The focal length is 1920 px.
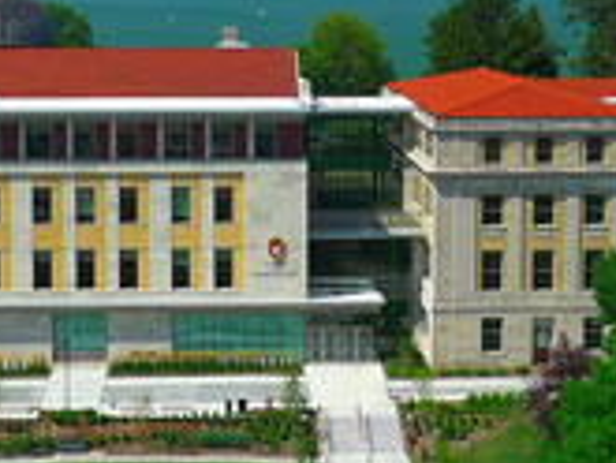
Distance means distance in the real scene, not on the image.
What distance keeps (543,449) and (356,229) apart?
611 inches

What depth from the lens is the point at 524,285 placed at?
67307 mm

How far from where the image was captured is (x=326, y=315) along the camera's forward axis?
6701 cm

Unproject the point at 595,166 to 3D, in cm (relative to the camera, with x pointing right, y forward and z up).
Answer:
(1002, 6704, 228)

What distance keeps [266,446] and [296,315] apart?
32.1 ft

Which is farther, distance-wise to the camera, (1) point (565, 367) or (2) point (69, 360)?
(2) point (69, 360)

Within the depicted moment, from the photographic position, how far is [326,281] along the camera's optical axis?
68.8 m

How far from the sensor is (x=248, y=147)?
219 ft

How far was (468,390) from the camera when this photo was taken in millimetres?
63525

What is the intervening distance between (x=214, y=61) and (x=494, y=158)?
11.0m

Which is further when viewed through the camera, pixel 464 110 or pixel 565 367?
pixel 464 110

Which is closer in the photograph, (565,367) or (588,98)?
(565,367)

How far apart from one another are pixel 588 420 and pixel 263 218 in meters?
22.4

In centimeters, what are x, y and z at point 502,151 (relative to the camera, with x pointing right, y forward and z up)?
(676, 6690, 280)

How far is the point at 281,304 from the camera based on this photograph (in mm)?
66310

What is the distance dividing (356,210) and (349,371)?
10230 millimetres

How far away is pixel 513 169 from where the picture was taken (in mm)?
66540

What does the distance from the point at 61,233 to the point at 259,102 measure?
8.17 meters

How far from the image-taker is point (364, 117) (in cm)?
7487

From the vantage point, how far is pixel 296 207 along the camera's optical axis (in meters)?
66.7

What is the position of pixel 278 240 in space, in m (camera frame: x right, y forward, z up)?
(-1.03, 66.71, -0.32)
